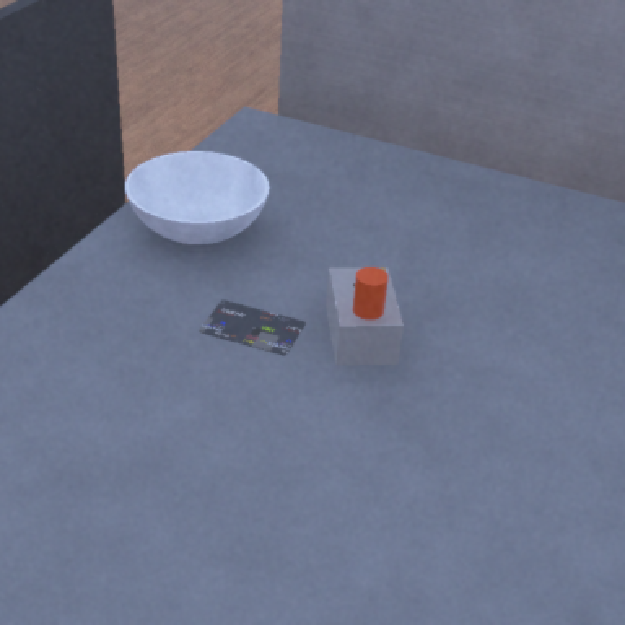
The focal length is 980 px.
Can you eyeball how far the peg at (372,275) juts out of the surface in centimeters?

4 centimetres.

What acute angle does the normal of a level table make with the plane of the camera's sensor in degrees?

37°.

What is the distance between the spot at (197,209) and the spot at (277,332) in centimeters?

22 centimetres.

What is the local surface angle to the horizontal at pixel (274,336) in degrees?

0°.

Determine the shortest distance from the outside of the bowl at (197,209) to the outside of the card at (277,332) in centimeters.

7 centimetres.

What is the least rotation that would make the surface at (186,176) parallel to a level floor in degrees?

58°.

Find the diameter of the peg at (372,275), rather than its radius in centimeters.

3 centimetres.

